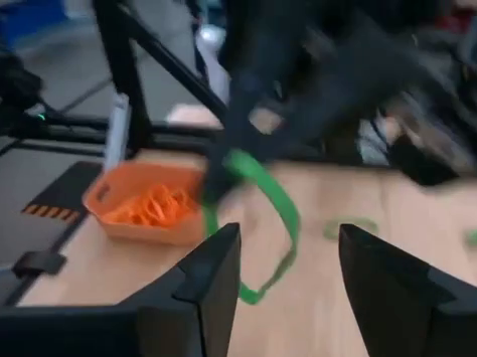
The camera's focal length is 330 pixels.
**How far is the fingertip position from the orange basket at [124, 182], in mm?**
402 millimetres

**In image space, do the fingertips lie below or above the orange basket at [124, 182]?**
below

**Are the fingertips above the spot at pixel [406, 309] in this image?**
yes

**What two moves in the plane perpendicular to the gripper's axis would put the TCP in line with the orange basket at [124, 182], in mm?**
200 millimetres to the left, 105 millimetres down

